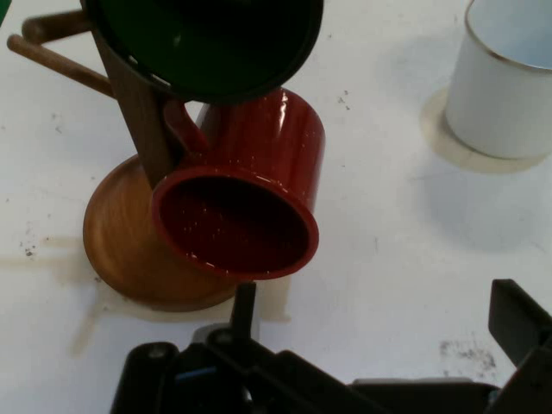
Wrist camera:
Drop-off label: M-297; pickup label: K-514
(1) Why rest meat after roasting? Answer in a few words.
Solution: To keep it juicy.
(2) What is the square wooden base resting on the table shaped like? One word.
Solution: Round
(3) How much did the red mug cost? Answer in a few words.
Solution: Can't tell from the photo.
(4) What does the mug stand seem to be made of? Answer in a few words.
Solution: Brown wood.
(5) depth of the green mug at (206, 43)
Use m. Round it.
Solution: 0.25 metres
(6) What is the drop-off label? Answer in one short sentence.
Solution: The drop-off label is M-297.
